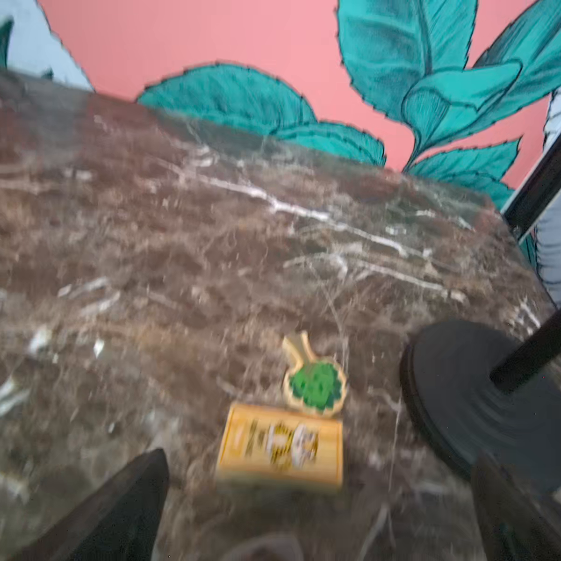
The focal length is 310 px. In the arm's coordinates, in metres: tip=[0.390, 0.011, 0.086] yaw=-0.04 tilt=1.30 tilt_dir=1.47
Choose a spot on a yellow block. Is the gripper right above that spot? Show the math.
Yellow block: at (281, 447)
Going straight down, the gripper lands at: (284, 532)
Gap right in the picture ~ -0.006 m
Gap up in the picture ~ 0.029 m
Picture right, in the arm's axes = (cos(yaw), sin(yaw)) = (cos(-0.04), sin(-0.04)) = (0.999, -0.040)
Picture up, in the arm's axes = (-sin(yaw), cos(yaw)) = (0.040, 0.999)
Move = gap right * picture right + gap up * picture up = -0.006 * (0.999, -0.040) + 0.029 * (0.040, 0.999) = (-0.005, 0.029) m
Goal = tip + move = (0.390, 0.011) + (-0.005, 0.029) = (0.385, 0.040) m
Distance to move = sqrt((-0.005)**2 + 0.029**2) = 0.029 m
Lined up (within 0.02 m)? 0.029 >= 0.02, so no
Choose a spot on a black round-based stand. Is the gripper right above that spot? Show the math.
Black round-based stand: at (489, 413)
Going straight down, the gripper lands at: (284, 532)
Gap right in the picture ~ 0.123 m
Gap up in the picture ~ 0.061 m
Picture right, in the arm's axes = (cos(yaw), sin(yaw)) = (cos(-0.04), sin(-0.04)) = (0.999, -0.040)
Picture up, in the arm's axes = (-sin(yaw), cos(yaw)) = (0.040, 0.999)
Move = gap right * picture right + gap up * picture up = 0.123 * (0.999, -0.040) + 0.061 * (0.040, 0.999) = (0.125, 0.056) m
Goal = tip + move = (0.390, 0.011) + (0.125, 0.056) = (0.515, 0.067) m
Distance to move = sqrt(0.125**2 + 0.056**2) = 0.137 m
Lined up (within 0.02 m)? 0.137 >= 0.02, so no
